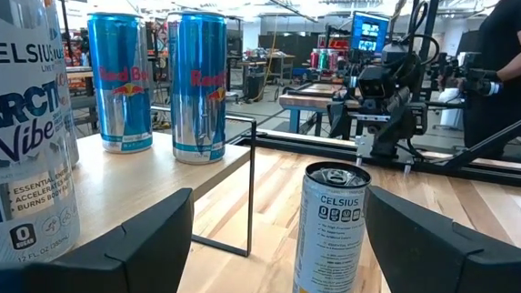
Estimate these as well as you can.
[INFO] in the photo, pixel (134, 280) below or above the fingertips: below
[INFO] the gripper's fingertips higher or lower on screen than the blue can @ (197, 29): lower
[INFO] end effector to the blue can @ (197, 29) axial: 0.172 metres
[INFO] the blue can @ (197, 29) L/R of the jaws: left
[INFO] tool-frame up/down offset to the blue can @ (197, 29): 0.068 metres up
